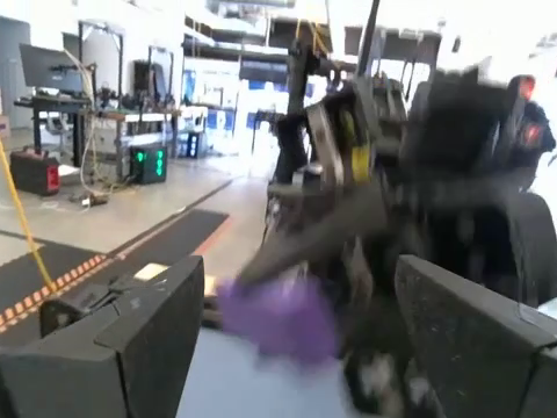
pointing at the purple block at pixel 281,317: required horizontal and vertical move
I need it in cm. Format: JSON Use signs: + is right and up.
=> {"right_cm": -0.3, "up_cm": -3.2}
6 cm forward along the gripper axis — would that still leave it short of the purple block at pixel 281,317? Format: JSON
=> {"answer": false}
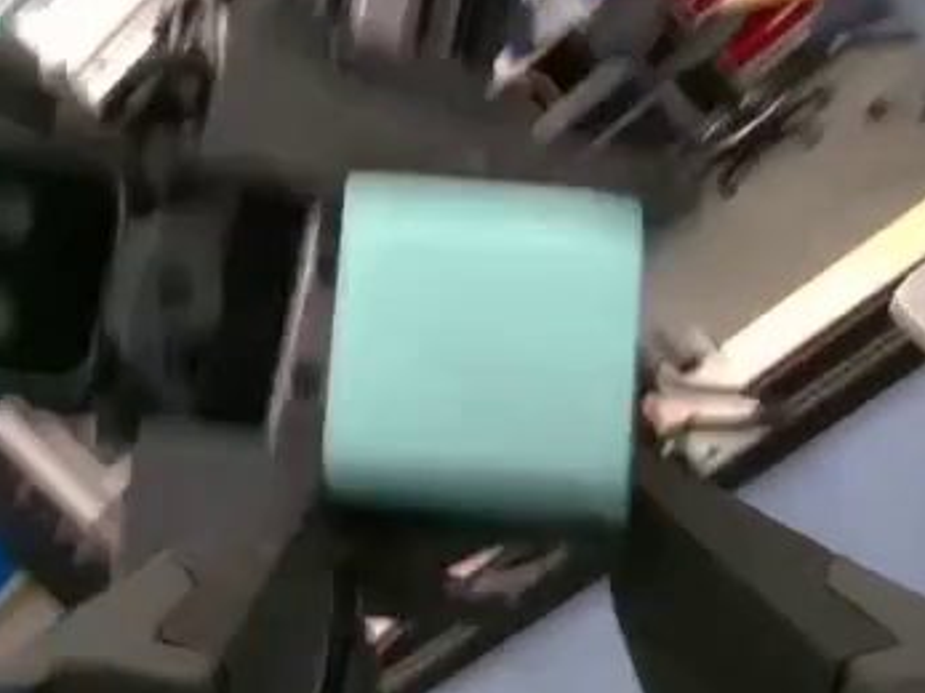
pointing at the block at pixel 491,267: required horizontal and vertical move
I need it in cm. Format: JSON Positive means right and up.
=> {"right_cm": 0.1, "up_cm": 3.0}
